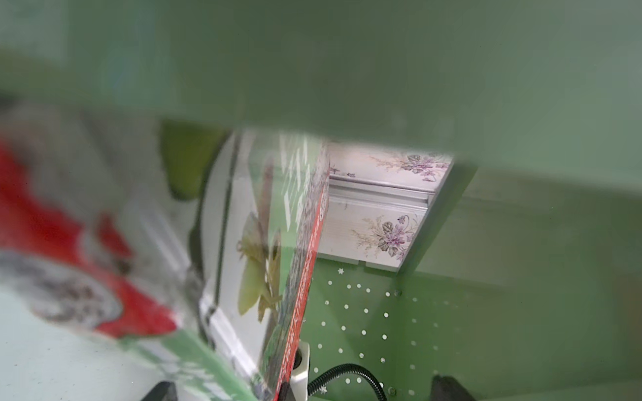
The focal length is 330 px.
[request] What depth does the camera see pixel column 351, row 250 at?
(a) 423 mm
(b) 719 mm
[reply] (b) 719 mm
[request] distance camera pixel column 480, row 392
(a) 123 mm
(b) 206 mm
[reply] (b) 206 mm
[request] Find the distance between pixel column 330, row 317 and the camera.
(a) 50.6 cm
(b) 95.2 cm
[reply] (a) 50.6 cm
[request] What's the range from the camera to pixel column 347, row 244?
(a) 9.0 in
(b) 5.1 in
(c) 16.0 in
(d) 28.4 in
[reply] (d) 28.4 in
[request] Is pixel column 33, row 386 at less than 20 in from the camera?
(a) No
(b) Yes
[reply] (b) Yes
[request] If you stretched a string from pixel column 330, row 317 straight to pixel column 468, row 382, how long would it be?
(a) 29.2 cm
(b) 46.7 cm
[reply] (a) 29.2 cm
